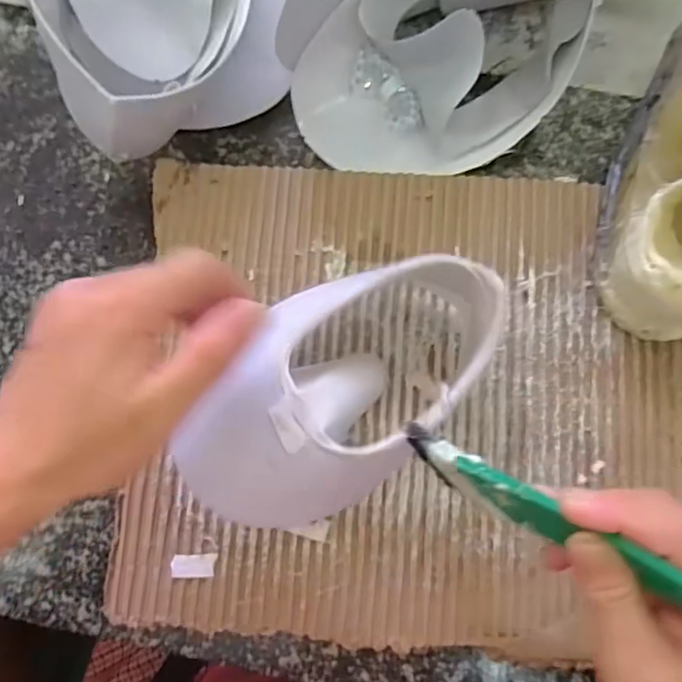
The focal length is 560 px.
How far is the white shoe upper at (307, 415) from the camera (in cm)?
29.3
